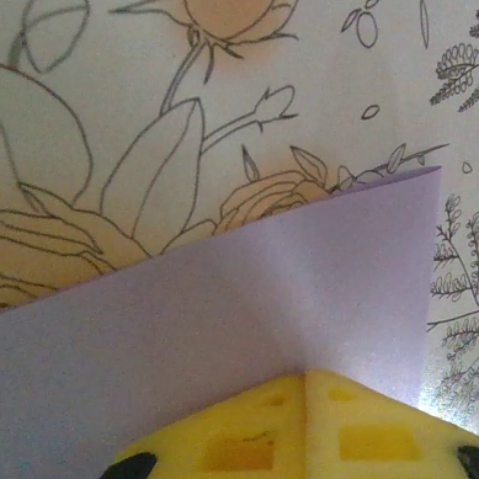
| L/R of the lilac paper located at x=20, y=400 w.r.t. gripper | Left. |
